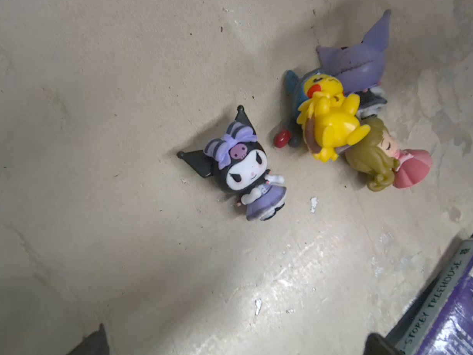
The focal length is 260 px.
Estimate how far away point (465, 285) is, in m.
0.197
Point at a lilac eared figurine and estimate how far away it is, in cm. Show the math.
Pixel: (232, 159)
Edge pixels: (215, 138), (274, 215)
Size in the image = sqrt((274 - 215)^2 + (215 - 138)^2) = 97 px
Physical size: about 5.6 cm
Distance from the camera = focal length * physical size / size in the image = 260 * 5.6 / 97 = 15.0 cm
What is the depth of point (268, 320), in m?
0.179
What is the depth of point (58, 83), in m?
0.165
